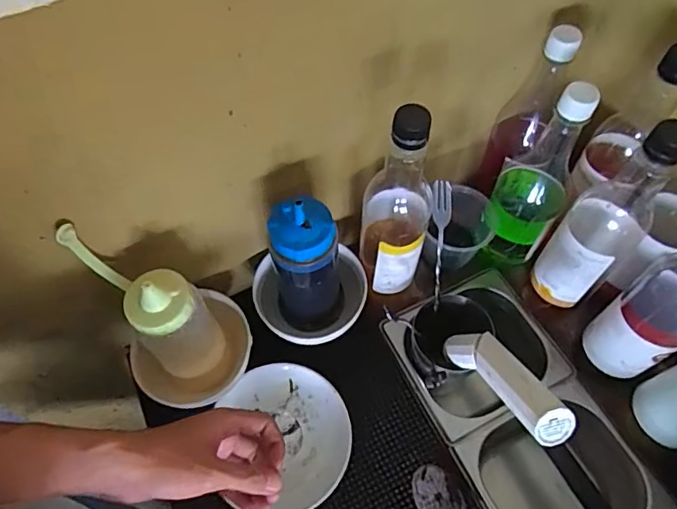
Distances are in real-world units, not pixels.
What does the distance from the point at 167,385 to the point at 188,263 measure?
130 mm

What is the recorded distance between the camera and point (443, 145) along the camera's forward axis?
614 millimetres

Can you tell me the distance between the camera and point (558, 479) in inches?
25.10

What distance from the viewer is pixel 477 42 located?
0.49 m

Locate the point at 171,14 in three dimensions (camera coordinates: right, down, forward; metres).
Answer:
(-0.108, -0.155, 0.318)

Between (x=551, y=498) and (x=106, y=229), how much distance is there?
580mm

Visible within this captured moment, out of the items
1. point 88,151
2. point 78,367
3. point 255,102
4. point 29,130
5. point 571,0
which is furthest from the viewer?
point 78,367

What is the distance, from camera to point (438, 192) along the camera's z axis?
0.50 metres

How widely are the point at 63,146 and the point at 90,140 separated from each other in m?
0.02

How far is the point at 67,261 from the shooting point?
44.6cm

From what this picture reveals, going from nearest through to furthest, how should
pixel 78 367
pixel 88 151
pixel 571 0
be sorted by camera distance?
pixel 88 151 < pixel 571 0 < pixel 78 367

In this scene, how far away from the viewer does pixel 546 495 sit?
2.055ft

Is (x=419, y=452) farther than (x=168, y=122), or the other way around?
(x=419, y=452)

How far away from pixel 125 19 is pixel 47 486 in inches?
12.99

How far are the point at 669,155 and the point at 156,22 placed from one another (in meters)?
0.39

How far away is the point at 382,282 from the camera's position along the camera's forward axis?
58.1cm

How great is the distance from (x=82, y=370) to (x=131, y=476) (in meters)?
0.27

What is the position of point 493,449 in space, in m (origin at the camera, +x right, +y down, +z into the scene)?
(0.189, 0.238, 0.643)

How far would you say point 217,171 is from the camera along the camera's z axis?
0.45 meters

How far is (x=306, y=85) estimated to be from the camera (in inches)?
16.85

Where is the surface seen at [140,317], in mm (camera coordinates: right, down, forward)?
(-170, 53, 433)

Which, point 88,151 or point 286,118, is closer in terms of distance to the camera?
point 88,151
